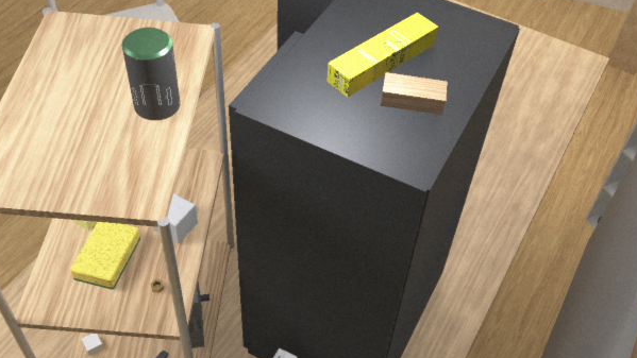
- Compute the depth of pixel <385, 99> in camera coordinates.
- 1.01 m
- The sponge located at <105, 254> or the can located at <151, 73>: which one is nearer the camera?
- The can
- Is pixel <264, 352> nearer the camera than the box located at <381, 54> is? Write 1 for yes and 0 for no.
- 0
- Depth reading at pixel <239, 82>?
- 2.04 m
- When you look at this photo, can you tell me which of the two, pixel <485, 86> or pixel <208, 355>, is positioned farther away from the camera that took it?
- Pixel <208, 355>
- Quick one: depth of pixel <143, 343>?
- 1.51 m
